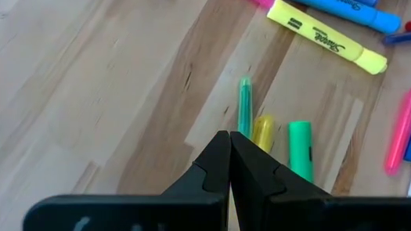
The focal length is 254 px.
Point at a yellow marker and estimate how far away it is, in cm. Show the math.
Pixel: (263, 132)
Edges: (253, 131), (274, 134)
Size in pixels = sqrt((274 - 253)^2 + (134 - 131)^2) = 21 px
Real size: about 1.7 cm
Distance = focal length * real size / size in pixels = 254 * 1.7 / 21 = 20.6 cm
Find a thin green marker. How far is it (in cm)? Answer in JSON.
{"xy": [245, 106], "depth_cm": 21.5}
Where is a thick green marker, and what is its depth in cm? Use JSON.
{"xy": [299, 148], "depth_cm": 20.9}
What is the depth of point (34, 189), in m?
0.185
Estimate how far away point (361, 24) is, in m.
0.250
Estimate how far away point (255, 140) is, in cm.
21.4
